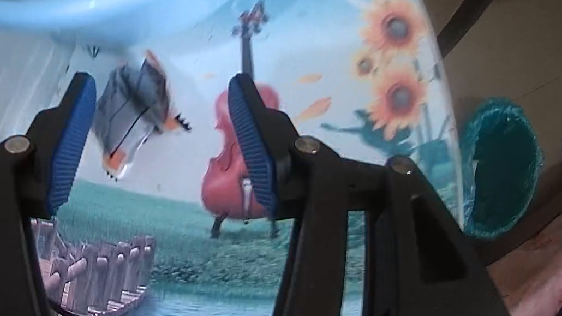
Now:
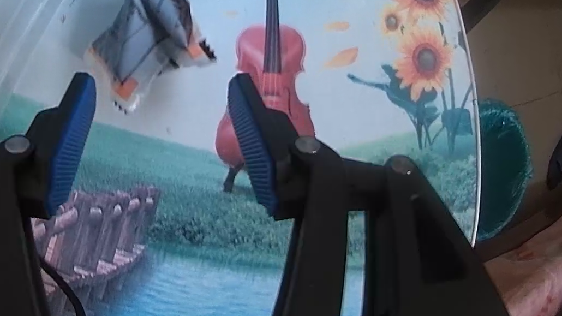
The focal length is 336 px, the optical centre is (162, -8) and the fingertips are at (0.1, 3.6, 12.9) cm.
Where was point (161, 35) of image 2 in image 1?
[143, 108]
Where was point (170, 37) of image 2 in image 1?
[151, 110]
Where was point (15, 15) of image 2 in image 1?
[16, 93]
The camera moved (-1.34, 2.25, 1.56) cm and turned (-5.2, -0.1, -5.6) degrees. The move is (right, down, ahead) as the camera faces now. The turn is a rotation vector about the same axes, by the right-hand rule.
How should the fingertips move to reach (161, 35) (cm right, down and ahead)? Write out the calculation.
Same point in image 1: (143, 108)
Lens distortion: too large to triangulate
Depth by eye ≈ 14.0 cm
Right of the camera = (x - centre x) * depth / focal length = (161 - 162) * 14.0 / 336 = 0.0 cm
Down from the camera = (y - centre y) * depth / focal length = (35 - (-8)) * 14.0 / 336 = 1.8 cm
From the fingertips = (right, down, depth) - fingertips = (0.0, 1.8, 14.0) - (0.1, 3.6, 12.9) = (-0.1, -1.8, 1.1) cm
Between the fingers? no
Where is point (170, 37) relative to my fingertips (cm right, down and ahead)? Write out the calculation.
Same point in image 1: (151, 110)
Lens distortion: too large to triangulate
Depth by eye ≈ 13.9 cm
Right of the camera = (x - centre x) * depth / focal length = (170 - 162) * 13.9 / 336 = 0.3 cm
Down from the camera = (y - centre y) * depth / focal length = (37 - (-8)) * 13.9 / 336 = 1.9 cm
From the fingertips = (right, down, depth) - fingertips = (0.3, 1.9, 13.9) - (0.1, 3.6, 12.9) = (0.2, -1.7, 1.0) cm
Between the fingers? maybe
